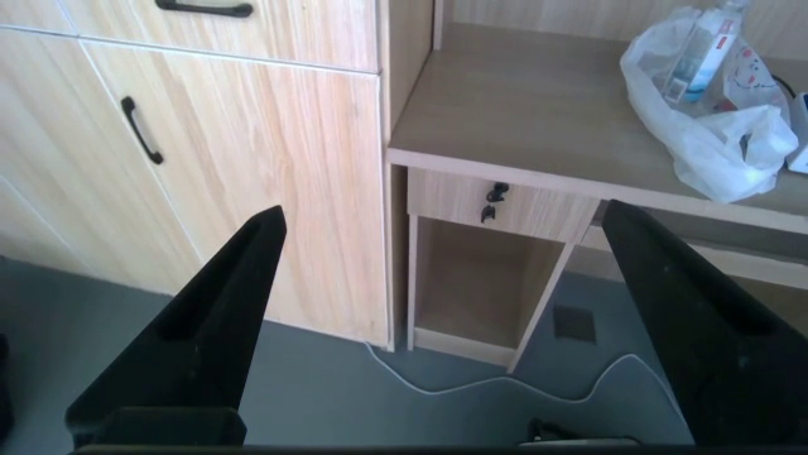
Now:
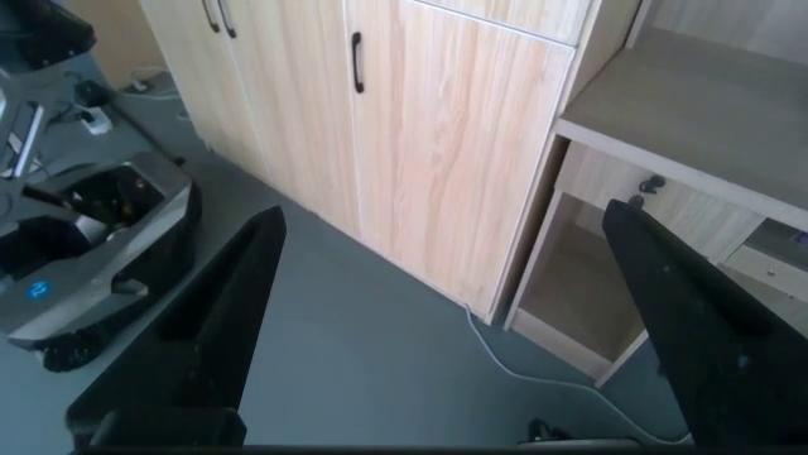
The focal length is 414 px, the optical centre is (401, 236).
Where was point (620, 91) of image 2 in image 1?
[441, 100]
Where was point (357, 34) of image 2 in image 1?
[128, 99]
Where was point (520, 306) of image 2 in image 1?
[416, 325]
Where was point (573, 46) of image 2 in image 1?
[376, 73]
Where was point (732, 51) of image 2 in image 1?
[528, 34]
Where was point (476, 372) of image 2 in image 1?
[394, 406]
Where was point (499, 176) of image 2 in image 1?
[348, 216]
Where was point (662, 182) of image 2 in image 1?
[506, 188]
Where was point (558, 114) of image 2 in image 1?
[385, 143]
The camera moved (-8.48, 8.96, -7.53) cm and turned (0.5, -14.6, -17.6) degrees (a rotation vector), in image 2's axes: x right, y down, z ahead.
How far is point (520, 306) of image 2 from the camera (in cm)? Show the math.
In image 1: (416, 325)
Lens distortion: small
Without the rotation = (416, 325) rotated by (-0.5, 14.6, 17.6) degrees = (493, 349)
Shift in y = 349 - 306 = 43 px
Pixels from centre = 349 - 236 = 113 px
Depth = (focal length * move down - pixels from centre * move ahead) / shift = (414 * 8.96 - 113 * (-7.53)) / 43 = (3709.44 - (-850.89)) / 43 = 4560.33 / 43 = 106.1 cm
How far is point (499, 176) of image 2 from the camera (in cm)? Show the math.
In image 1: (348, 216)
Lens distortion: small
Without the rotation = (348, 216) rotated by (-0.5, 14.6, 17.6) degrees = (460, 221)
Shift in y = 221 - 176 = 45 px
Pixels from centre = 221 - 236 = -15 px
Depth = (focal length * move down - pixels from centre * move ahead) / shift = (414 * 8.96 - (-15) * (-7.53)) / 45 = (3709.44 - 112.95) / 45 = 3596.49 / 45 = 79.9 cm
